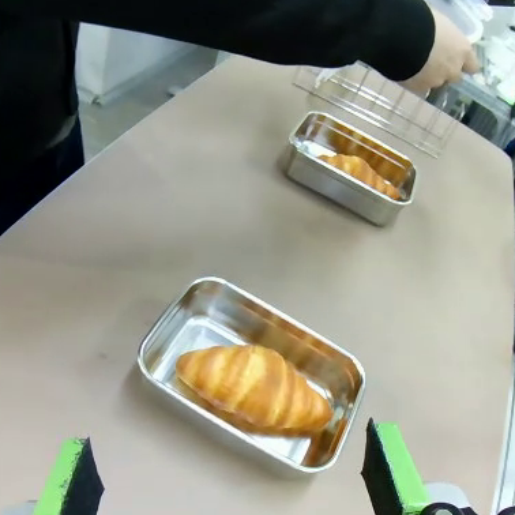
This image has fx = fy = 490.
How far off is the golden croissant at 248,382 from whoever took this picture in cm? 42.1
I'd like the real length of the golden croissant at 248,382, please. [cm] 11.3
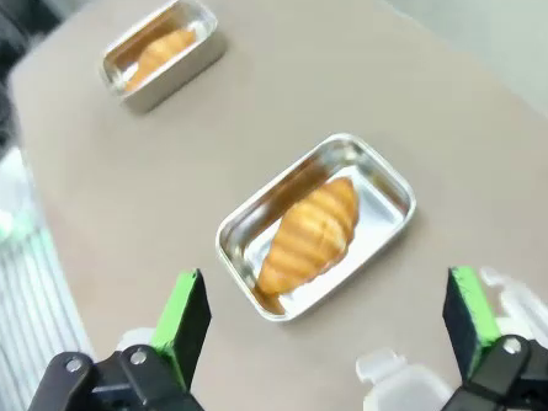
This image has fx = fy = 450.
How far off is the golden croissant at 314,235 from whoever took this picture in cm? 43.0
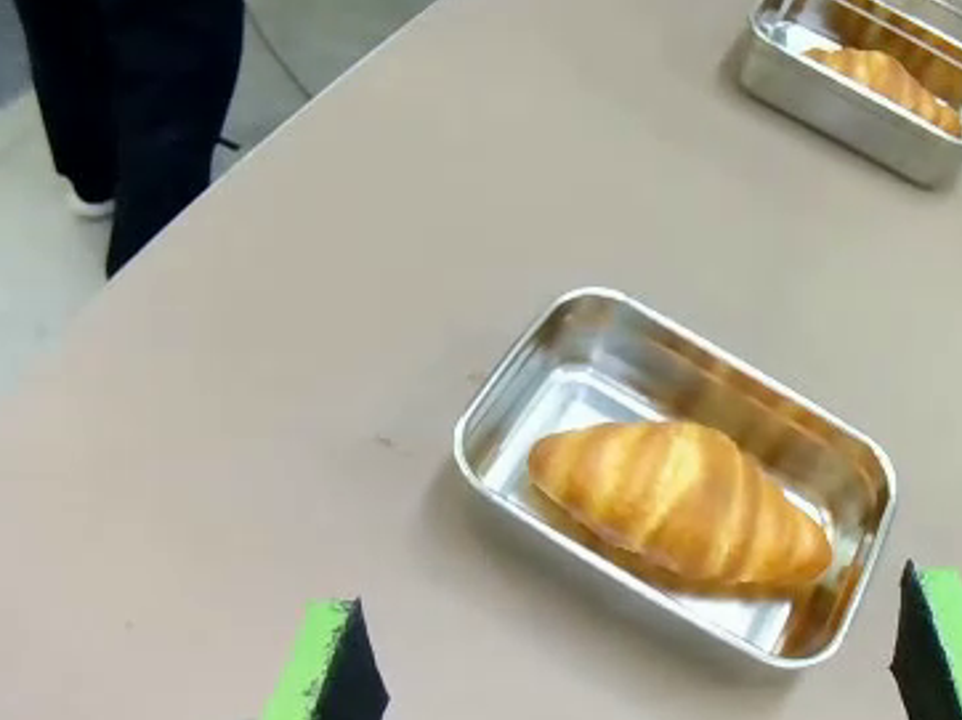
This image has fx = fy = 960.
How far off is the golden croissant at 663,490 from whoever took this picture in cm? 42.2
